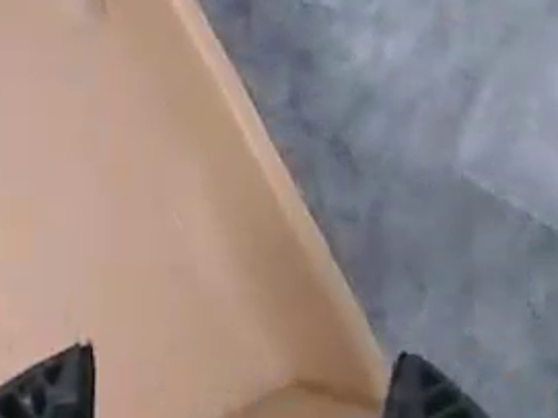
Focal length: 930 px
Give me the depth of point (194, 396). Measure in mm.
235mm

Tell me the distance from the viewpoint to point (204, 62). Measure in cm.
19.7cm

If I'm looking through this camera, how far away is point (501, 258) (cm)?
23.9cm

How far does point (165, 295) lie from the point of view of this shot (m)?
0.235m

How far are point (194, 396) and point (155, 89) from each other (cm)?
7.9cm

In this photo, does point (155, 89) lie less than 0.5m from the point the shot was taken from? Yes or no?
yes

